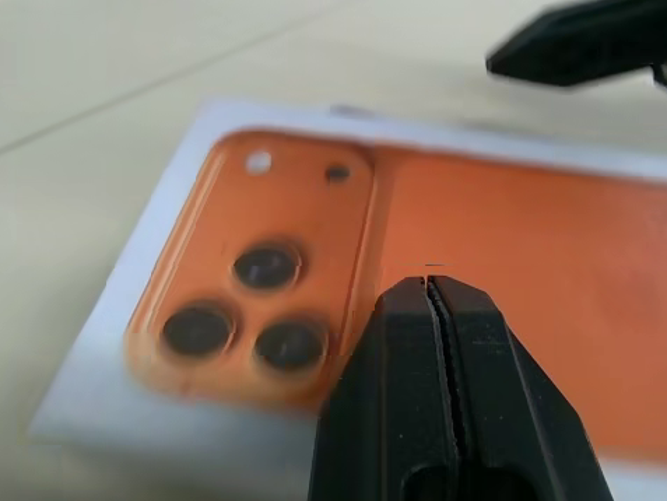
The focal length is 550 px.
Q: What distance is point (466,423) from the camera at?
(1) 1.6 inches (2) 2.4 inches
A: (2) 2.4 inches
Q: What distance is point (326,367) from the camera at?
(1) 3.9 inches (2) 2.1 inches
A: (1) 3.9 inches
Q: What distance is point (639,458) from the camera at?
(1) 3.5 inches (2) 5.1 inches
A: (1) 3.5 inches
Q: What distance is point (234,181) from the camera at?
(1) 1.6 inches (2) 2.9 inches (3) 5.3 inches (4) 9.5 inches
A: (3) 5.3 inches
Q: What distance is point (553,433) from the camera at?
(1) 2.3 inches (2) 3.5 inches
A: (1) 2.3 inches
Q: What distance is point (360,203) from the camera at?
(1) 5.3 inches (2) 2.7 inches
A: (1) 5.3 inches
Q: Along the viewing direction, how far away is point (561,60)?
(1) 7.6 inches (2) 14.9 inches
A: (1) 7.6 inches
